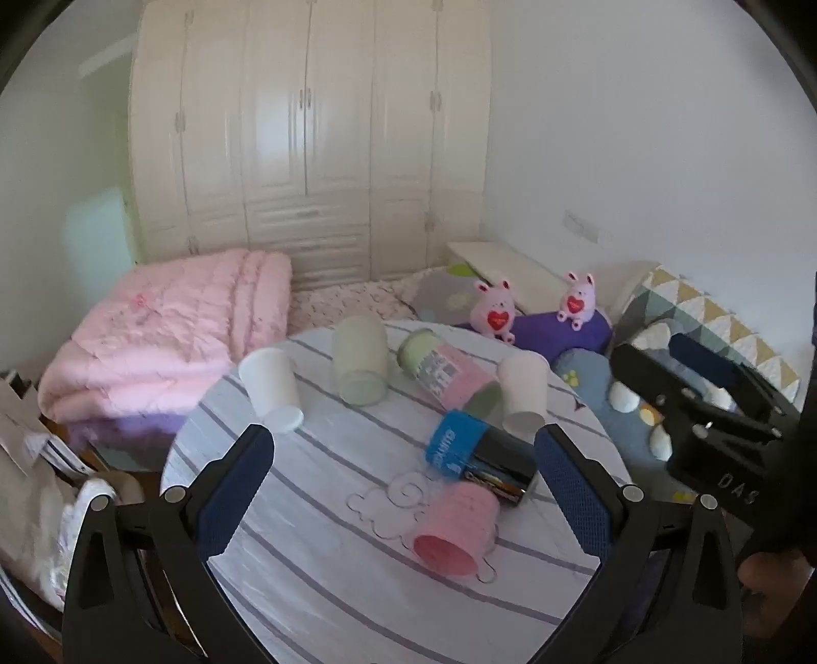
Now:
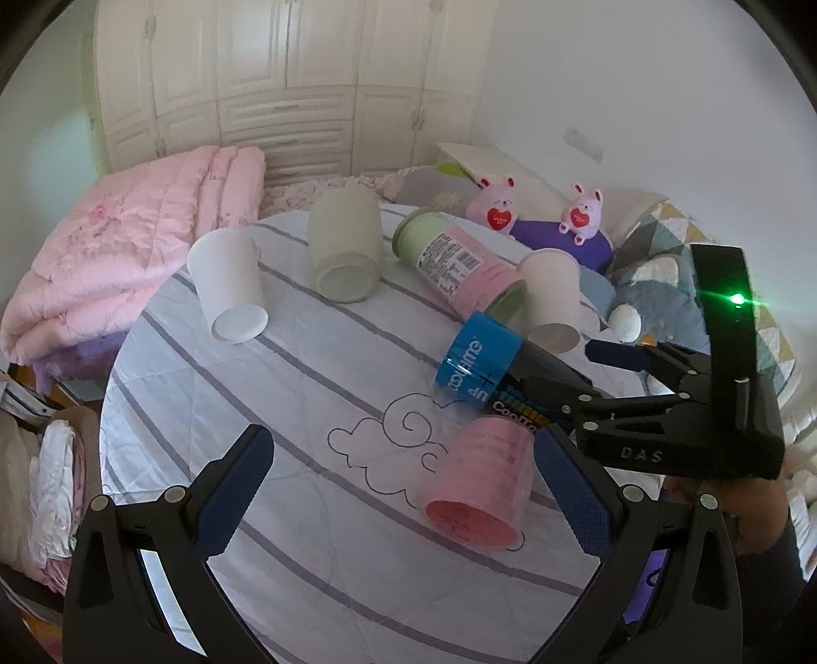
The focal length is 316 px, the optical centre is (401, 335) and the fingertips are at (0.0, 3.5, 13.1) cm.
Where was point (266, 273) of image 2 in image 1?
[301, 382]
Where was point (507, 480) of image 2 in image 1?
[468, 523]
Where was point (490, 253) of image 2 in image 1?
[472, 360]
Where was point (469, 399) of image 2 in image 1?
[449, 472]
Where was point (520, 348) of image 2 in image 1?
[485, 433]
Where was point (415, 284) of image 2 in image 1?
[414, 389]
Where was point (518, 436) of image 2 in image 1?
[479, 495]
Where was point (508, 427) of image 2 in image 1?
[473, 488]
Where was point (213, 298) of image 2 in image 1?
[262, 401]
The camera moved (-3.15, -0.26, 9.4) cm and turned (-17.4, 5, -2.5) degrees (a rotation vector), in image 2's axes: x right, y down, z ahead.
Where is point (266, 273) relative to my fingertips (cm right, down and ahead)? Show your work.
Same point in image 1: (301, 382)
Lens distortion: small
Corrected for the turn = (301, 382) rotated by (17.4, -5, 2.5) degrees = (269, 280)
Shift in y = 280 - 273 = 7 px, too small to triangulate
Depth ~ 30.9 cm
Right of the camera ~ -14.3 cm
Down from the camera ~ -6.7 cm
Offset = (right, down, depth) - fingertips = (-14.3, -6.7, 30.9) - (0.0, 3.5, 13.1) = (-14.3, -10.2, 17.8) cm
Between the fingers? no
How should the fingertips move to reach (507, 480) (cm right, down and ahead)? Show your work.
Same point in image 1: (468, 523)
Lens distortion: significant, but it mostly cancels in the depth
Corrected for the turn = (468, 523) rotated by (17.4, -5, 2.5) degrees = (428, 410)
Shift in x = 428 - 507 = -79 px
Pixels from centre = 428 - 401 = 27 px
Depth = (focal length * move right - pixels from centre * move ahead) / shift = (316 * (-3.15) - 27 * 9.4) / (-79) = (-995.4 - 253.8) / (-79) = -1249.2 / (-79) = 15.8 cm
Right of the camera ~ 6.0 cm
Down from the camera ~ 8.2 cm
Offset = (right, down, depth) - fingertips = (6.0, 8.2, 15.8) - (0.0, 3.5, 13.1) = (6.0, 4.7, 2.7) cm
Between the fingers? no
